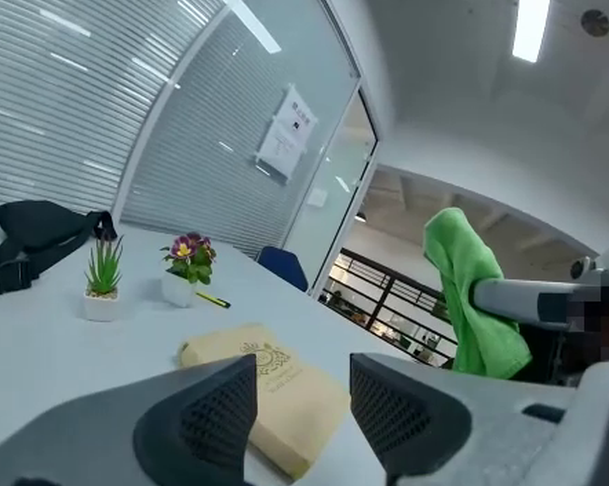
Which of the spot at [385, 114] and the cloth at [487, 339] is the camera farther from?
The spot at [385, 114], by depth.
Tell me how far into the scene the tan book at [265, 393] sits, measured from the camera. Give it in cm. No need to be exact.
Somewhere near 21 cm.
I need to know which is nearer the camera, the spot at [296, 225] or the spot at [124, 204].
The spot at [124, 204], it seems.
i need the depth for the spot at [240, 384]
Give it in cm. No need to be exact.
Roughly 7 cm.
